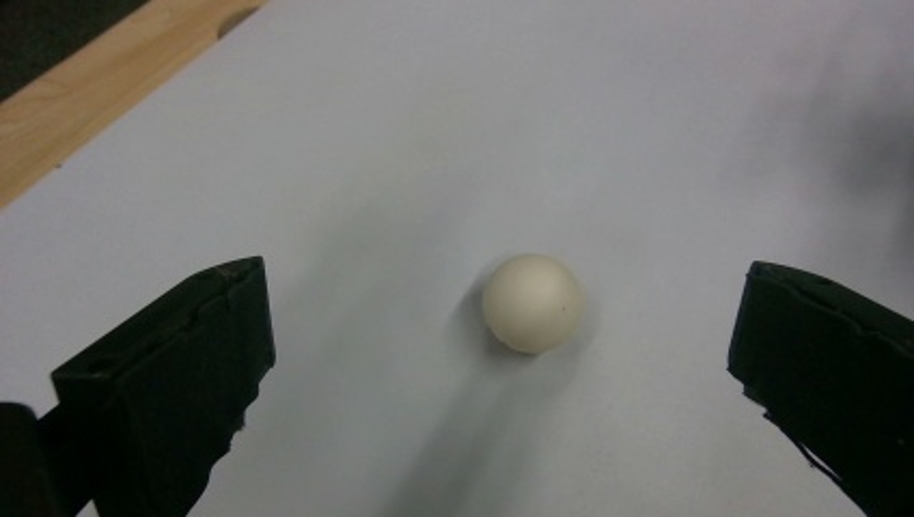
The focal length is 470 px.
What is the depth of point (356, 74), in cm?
27.6
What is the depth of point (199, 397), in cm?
6.6
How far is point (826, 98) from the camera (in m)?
0.274
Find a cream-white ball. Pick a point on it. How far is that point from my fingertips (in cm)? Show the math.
Where the fingertips would meet: pixel (499, 285), depth ≈ 11.2 cm
Cream-white ball: pixel (531, 294), depth ≈ 17.4 cm
Forward = object depth - fingertip depth = 17.4 - 11.2 = 6.2 cm
Right of the fingertips ≈ 1.8 cm
Down from the fingertips ≈ 0.7 cm
Distance = √(forward² + right² + down²) = √(6.2² + 1.8² + 0.7²) = 6.5 cm
